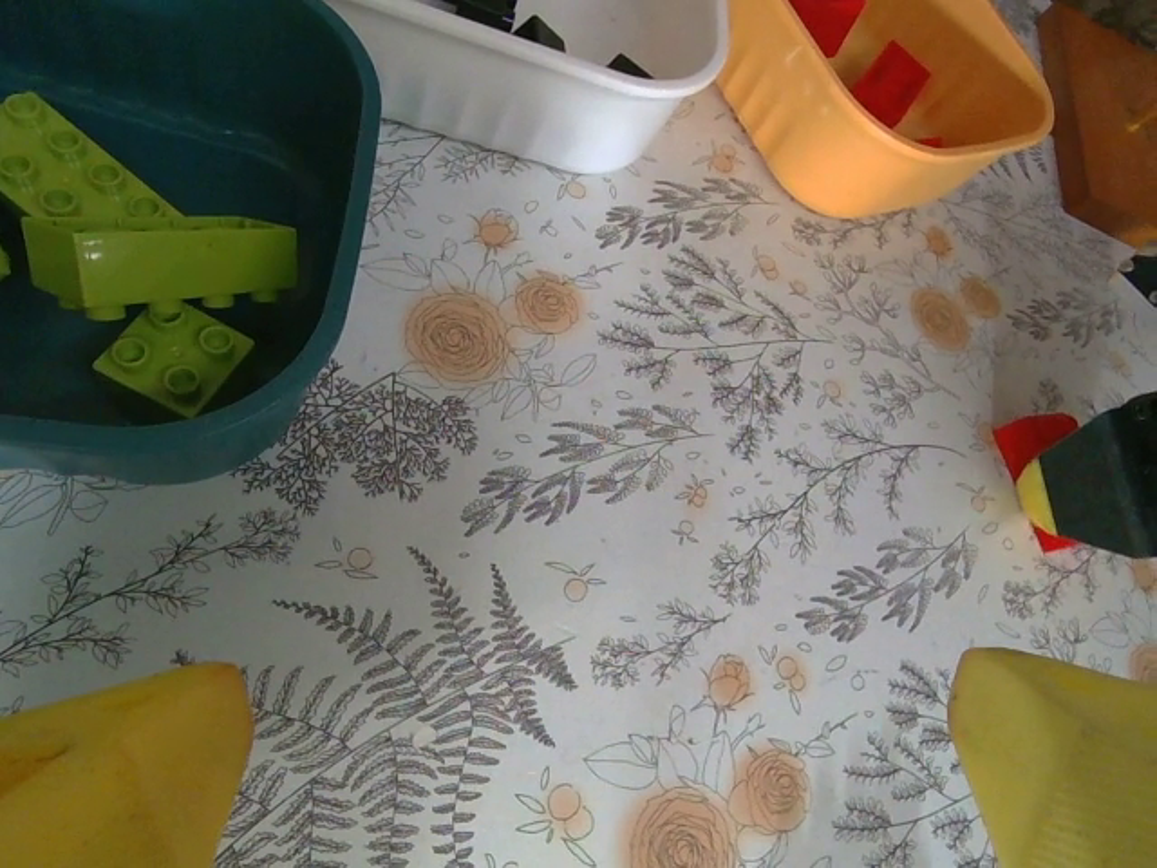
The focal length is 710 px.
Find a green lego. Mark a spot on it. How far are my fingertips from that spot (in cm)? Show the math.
Where the fingertips would meet: at (598, 692), depth ≈ 9.4 cm
Green lego: at (174, 357), depth ≈ 20.7 cm
Forward = object depth - fingertip depth = 20.7 - 9.4 = 11.3 cm
Right of the fingertips ≈ -12.3 cm
Down from the fingertips ≈ -5.7 cm
Total distance = sqrt(forward^2 + right^2 + down^2) = sqrt(11.3^2 + (-12.3)^2 + (-5.7)^2) = 17.6 cm
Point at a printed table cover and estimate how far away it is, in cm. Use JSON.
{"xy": [611, 565], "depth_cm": 25.4}
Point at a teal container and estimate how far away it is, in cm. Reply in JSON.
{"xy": [239, 107], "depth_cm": 25.2}
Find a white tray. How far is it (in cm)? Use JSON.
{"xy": [463, 80], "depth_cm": 26.2}
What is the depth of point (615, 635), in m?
0.24
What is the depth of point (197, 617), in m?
0.20
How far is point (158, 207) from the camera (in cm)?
22.1
